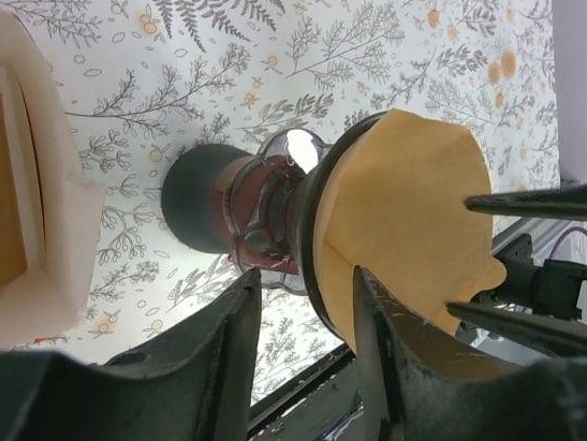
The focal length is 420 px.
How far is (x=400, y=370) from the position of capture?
71 millimetres

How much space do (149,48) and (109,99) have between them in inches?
1.92

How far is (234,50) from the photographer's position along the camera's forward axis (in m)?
0.352

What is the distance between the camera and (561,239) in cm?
73.9

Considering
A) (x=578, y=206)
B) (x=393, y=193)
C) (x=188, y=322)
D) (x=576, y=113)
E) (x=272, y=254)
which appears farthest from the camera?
(x=576, y=113)

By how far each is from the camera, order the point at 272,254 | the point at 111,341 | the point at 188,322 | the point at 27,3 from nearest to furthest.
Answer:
the point at 188,322 → the point at 272,254 → the point at 27,3 → the point at 111,341

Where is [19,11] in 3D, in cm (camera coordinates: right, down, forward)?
(-17.2, -13.2, 27.0)

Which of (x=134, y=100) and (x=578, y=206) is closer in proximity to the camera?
(x=578, y=206)

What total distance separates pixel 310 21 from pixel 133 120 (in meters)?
0.190

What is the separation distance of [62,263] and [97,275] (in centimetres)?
11.4

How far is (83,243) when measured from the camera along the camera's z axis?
0.193 m

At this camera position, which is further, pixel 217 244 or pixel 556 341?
pixel 217 244

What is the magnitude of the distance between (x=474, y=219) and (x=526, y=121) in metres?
0.537

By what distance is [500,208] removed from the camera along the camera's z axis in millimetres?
150

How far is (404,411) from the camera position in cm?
6.7

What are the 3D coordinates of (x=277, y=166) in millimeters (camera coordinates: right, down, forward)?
(-8, -28, 217)

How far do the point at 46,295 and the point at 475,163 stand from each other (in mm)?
227

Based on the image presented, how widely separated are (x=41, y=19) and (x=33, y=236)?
14.1 centimetres

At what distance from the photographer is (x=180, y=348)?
0.080 m

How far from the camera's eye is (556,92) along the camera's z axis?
0.718 m

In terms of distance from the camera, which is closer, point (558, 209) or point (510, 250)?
point (558, 209)

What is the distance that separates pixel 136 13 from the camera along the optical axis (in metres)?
0.308

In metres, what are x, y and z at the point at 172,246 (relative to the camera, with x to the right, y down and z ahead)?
(-0.098, 0.021, 0.343)
